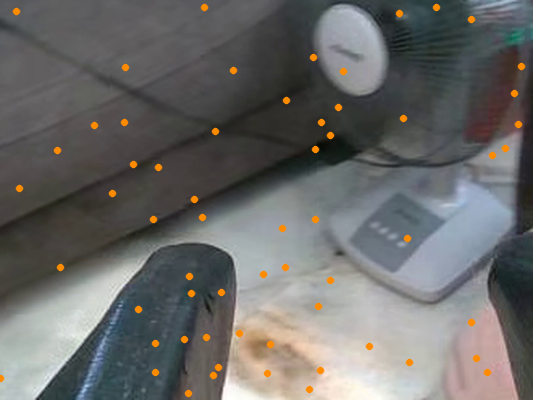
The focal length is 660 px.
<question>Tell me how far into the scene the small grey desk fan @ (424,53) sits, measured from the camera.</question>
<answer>Roughly 70.3 centimetres.</answer>
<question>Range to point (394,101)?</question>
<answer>73.0 centimetres.</answer>
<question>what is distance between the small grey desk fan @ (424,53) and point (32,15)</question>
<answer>I'd say 46.8 centimetres.</answer>
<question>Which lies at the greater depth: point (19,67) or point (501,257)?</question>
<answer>The more distant is point (19,67).</answer>
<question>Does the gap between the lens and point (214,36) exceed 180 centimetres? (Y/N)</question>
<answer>N.</answer>
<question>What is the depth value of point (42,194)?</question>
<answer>Close to 85.0 centimetres.</answer>
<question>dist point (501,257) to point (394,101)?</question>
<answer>approx 65.5 centimetres</answer>
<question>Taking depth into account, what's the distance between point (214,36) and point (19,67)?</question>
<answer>23.5 centimetres or so.</answer>
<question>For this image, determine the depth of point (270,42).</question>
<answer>89.7 centimetres or so.</answer>
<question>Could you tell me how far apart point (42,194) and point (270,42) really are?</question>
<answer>About 35.5 centimetres.</answer>
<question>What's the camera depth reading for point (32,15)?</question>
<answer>Somewhere near 82.2 centimetres.</answer>
